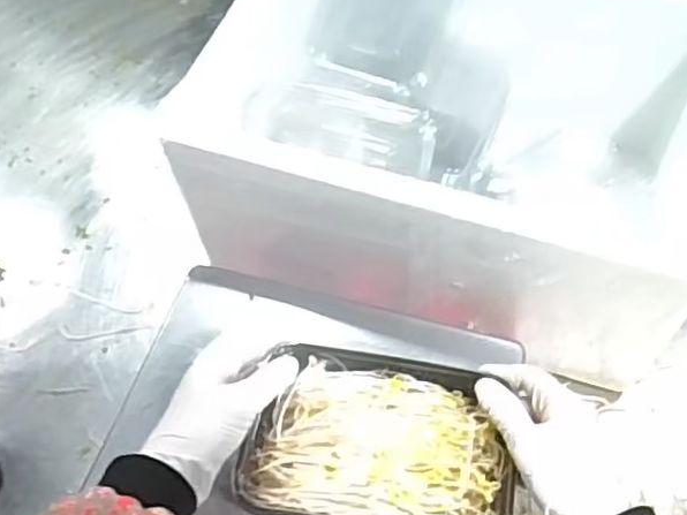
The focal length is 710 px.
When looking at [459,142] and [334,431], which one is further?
[459,142]

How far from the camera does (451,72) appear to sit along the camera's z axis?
2.387ft

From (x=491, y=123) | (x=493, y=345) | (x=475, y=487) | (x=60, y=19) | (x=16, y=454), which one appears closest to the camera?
(x=475, y=487)

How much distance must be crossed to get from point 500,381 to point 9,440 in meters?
0.45

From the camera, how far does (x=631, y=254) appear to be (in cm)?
51.1

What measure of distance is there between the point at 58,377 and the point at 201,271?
0.612 feet

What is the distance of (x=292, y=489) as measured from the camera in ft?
1.51

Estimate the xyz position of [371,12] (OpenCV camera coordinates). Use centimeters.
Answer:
(3.2, -24.9, 73.5)

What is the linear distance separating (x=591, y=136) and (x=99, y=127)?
0.56 metres

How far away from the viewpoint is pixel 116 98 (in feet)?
2.97

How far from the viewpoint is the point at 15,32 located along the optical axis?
3.192 feet

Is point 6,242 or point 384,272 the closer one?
point 384,272

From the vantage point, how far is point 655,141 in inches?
28.76

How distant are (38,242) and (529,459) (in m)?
0.58

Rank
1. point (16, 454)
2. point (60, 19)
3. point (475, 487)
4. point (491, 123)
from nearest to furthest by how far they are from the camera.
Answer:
point (475, 487), point (16, 454), point (491, 123), point (60, 19)

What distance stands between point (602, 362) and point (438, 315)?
15.5cm

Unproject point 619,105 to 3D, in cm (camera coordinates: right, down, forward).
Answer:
(28.7, -15.7, 71.6)

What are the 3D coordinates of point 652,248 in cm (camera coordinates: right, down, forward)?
(23.3, -0.7, 51.3)

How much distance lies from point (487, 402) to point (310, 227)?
0.713 ft

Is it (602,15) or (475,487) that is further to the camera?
(602,15)

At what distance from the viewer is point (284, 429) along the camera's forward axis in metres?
0.49

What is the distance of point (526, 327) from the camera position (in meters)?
0.62

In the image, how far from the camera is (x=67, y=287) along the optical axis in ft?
2.48
